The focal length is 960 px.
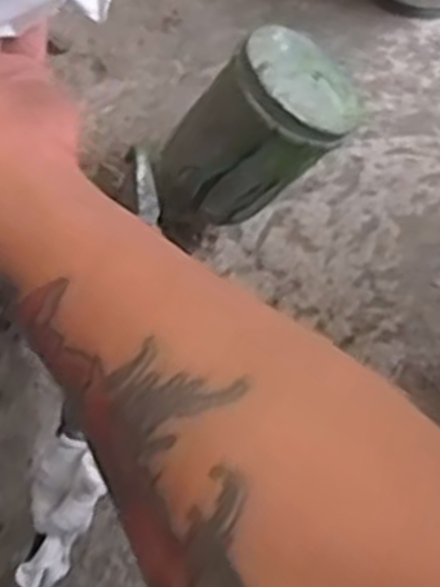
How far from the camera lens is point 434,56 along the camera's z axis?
66.4 cm

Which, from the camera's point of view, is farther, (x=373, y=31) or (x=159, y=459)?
(x=373, y=31)

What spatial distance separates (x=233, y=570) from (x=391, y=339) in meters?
0.411

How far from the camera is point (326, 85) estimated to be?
0.533 meters

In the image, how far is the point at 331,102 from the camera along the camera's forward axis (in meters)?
0.528

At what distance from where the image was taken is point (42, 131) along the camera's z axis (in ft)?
1.192

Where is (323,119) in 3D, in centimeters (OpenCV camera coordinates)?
(5.7, -9.4, 51.6)

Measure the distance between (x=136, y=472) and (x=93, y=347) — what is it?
43mm

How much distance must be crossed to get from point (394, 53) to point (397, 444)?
46.0 cm

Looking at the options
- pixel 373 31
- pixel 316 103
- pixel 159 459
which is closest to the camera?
pixel 159 459

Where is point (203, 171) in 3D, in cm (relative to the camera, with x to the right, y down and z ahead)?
(-0.9, -7.0, 55.2)

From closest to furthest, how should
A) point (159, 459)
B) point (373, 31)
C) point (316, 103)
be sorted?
point (159, 459) < point (316, 103) < point (373, 31)

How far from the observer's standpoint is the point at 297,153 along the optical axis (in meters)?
0.525

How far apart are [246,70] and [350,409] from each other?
282mm

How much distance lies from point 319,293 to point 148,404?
37.4 centimetres

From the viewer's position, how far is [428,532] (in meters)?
0.239

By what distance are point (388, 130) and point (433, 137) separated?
0.031 metres

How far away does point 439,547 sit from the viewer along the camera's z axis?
0.236m

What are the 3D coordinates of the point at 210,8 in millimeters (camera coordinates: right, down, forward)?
(-7, -202, 662)

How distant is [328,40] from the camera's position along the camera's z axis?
66.5 centimetres

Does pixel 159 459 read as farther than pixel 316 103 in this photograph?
No

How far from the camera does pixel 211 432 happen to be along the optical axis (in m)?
0.266
